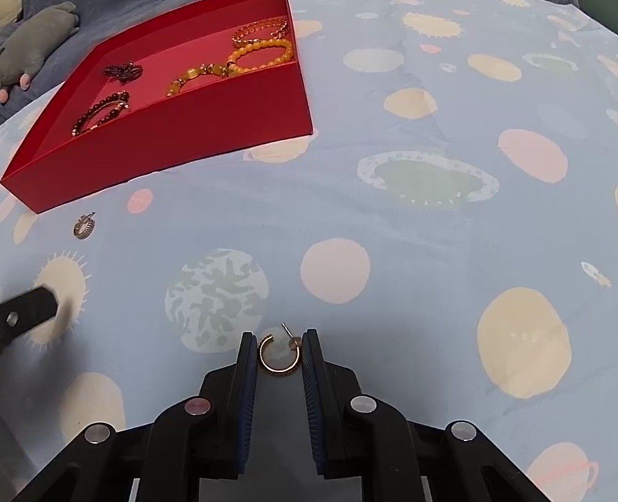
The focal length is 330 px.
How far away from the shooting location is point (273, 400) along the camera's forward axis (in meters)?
0.117

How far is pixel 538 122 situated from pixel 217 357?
238mm

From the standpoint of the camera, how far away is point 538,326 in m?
0.112

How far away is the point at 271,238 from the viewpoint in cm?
15.5

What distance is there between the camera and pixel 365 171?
0.167 metres

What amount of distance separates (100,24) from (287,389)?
127.5 centimetres

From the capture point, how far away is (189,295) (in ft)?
0.478

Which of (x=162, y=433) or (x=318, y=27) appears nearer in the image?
(x=162, y=433)

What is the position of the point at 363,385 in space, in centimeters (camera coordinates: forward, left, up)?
(11.5, -2.1, -5.0)

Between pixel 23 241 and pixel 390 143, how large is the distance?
284mm

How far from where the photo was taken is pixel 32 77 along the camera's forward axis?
688 mm

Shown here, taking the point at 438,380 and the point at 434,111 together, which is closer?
the point at 438,380

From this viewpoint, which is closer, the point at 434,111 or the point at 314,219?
the point at 314,219

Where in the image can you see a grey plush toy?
(33, 44)

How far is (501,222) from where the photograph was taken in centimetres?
13.9

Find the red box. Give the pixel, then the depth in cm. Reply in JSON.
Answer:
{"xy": [171, 139], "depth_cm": 17.6}

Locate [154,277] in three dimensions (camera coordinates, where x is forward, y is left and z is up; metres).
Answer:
(0.154, 0.078, -0.013)

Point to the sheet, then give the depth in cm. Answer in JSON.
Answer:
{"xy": [436, 234], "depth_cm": 14.2}

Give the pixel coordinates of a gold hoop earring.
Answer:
(281,355)

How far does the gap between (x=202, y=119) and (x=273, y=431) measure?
160mm

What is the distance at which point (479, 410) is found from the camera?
0.334 ft
